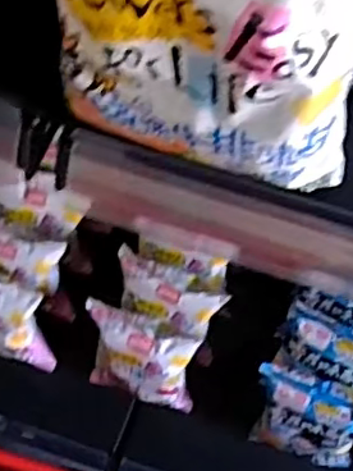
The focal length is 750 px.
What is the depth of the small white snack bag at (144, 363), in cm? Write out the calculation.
Edges: (86, 303), (200, 345)
Real span ≈ 14.7 cm
Apparent span = sqrt((200 - 86)^2 + (345 - 303)^2) = 121 px
Distance = focal length * real span / apparent span = 750 * 14.7 / 121 = 91.1 cm
